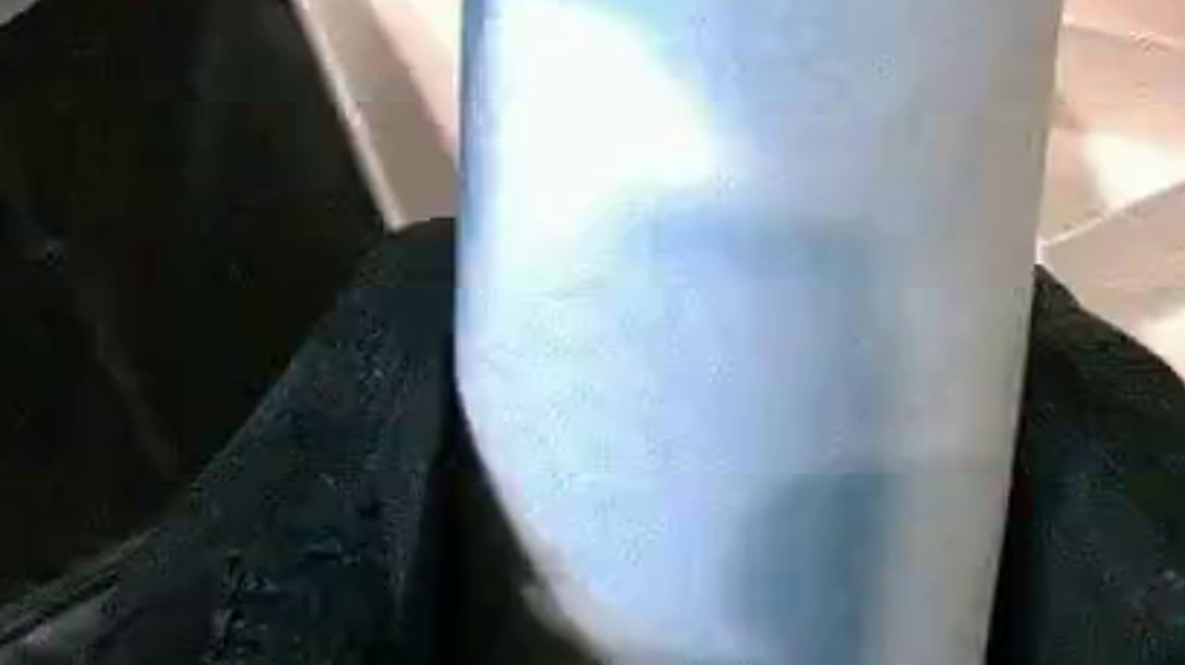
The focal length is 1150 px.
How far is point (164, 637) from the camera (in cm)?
6.1
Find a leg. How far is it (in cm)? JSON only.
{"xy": [762, 140], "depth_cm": 6.9}
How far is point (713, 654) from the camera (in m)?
0.073
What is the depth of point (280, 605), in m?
0.062
